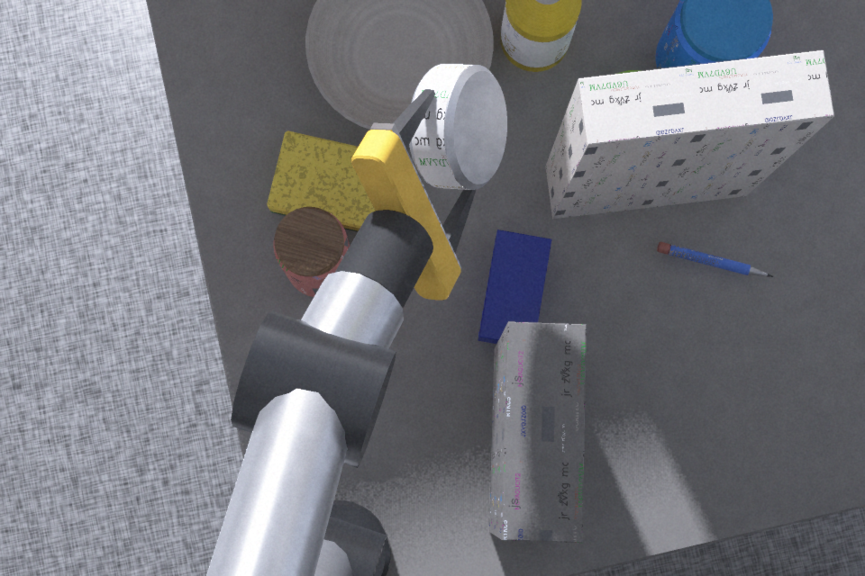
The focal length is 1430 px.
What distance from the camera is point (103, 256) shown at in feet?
6.697

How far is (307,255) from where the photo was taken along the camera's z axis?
46.92 inches

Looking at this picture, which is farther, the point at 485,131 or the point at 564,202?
the point at 564,202

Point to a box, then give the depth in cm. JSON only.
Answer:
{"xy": [684, 132], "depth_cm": 104.5}

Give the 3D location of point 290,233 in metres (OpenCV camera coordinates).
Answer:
(-0.118, -0.046, 1.194)

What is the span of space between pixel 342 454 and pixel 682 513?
21.96 inches

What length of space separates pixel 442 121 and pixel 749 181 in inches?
16.63

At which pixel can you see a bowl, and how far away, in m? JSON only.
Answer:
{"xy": [389, 50], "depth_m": 1.349}

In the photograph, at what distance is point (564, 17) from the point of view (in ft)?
4.057

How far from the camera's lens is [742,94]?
1.049m

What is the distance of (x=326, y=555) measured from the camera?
104.1 cm

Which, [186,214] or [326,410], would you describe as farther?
[186,214]

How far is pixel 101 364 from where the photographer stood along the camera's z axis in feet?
6.626

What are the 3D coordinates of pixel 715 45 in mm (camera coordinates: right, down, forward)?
(242, -207, 1219)

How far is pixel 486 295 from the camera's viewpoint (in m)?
1.287

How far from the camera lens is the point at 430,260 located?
37.03 inches

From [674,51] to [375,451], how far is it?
44.8 cm

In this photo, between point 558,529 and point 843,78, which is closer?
point 558,529

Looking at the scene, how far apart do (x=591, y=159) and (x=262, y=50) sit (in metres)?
0.402
